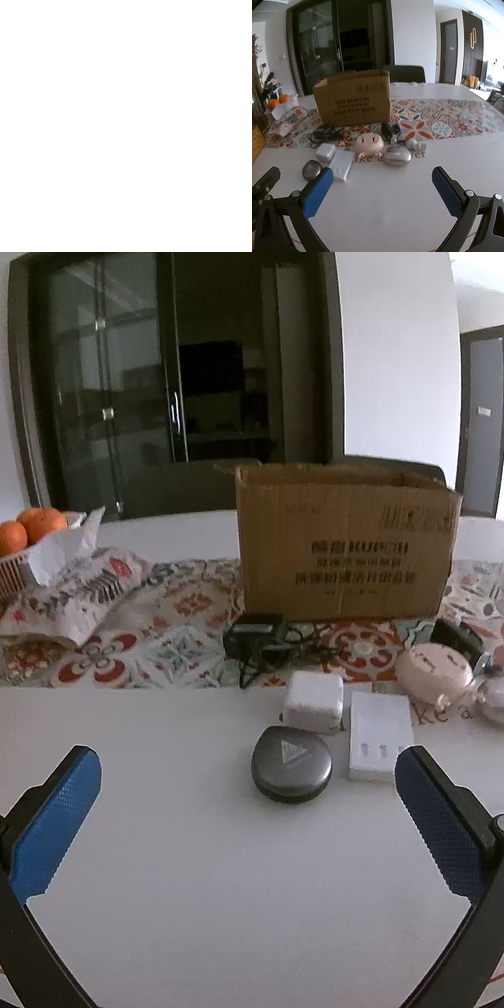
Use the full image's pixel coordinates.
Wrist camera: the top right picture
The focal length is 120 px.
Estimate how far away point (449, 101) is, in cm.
51.9
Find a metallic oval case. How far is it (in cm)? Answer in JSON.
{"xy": [397, 155], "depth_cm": 24.5}
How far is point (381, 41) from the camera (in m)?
1.342
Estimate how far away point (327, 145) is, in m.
0.282
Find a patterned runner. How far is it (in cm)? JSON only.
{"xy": [448, 118], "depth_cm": 39.6}
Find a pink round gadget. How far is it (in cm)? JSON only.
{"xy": [369, 144], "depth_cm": 26.4}
